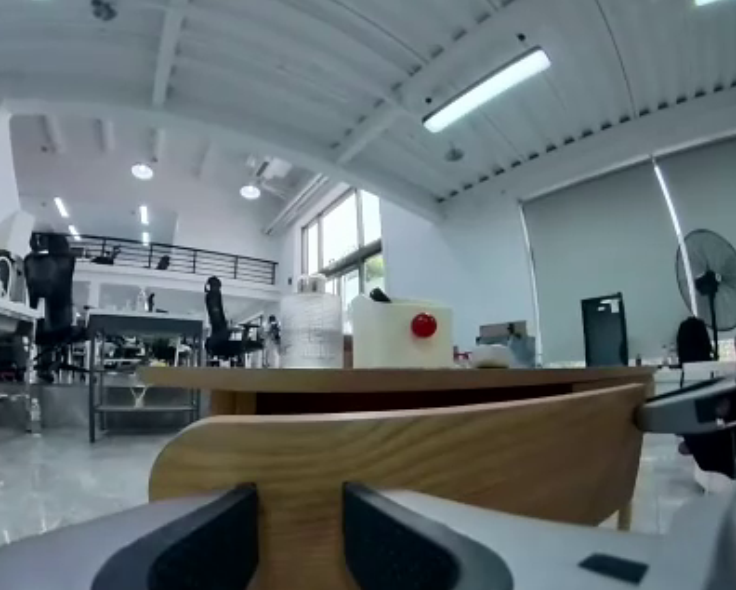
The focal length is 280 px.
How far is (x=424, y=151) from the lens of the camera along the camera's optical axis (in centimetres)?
336.7

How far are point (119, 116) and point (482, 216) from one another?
14.208 ft

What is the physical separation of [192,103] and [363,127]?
1.668 meters

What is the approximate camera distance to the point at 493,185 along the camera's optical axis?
12.702ft

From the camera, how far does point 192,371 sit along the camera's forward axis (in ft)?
0.526

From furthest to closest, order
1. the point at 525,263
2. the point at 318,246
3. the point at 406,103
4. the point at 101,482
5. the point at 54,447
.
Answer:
the point at 318,246
the point at 525,263
the point at 406,103
the point at 54,447
the point at 101,482

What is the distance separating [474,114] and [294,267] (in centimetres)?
508.4

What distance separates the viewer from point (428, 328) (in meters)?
0.349

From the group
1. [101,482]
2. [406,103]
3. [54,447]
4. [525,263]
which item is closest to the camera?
[101,482]

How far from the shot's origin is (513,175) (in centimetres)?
366.1

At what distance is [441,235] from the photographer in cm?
445.1

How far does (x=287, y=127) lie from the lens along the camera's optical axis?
9.087 feet

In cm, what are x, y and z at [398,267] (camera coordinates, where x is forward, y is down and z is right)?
(504.9, -48.9, 53.7)

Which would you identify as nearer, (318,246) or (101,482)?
(101,482)

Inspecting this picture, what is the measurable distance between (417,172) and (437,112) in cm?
139.1

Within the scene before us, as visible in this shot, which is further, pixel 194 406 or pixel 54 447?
pixel 194 406

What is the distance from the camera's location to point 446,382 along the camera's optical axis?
0.663 ft

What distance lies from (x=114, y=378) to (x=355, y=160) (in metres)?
3.357

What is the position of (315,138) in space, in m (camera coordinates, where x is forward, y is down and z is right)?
(3.000, -1.762, -0.519)

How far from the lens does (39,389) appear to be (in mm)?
1006

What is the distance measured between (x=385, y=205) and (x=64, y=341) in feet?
17.327

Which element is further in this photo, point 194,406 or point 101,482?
point 194,406

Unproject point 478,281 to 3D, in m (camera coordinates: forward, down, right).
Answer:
(3.924, -0.201, 1.515)
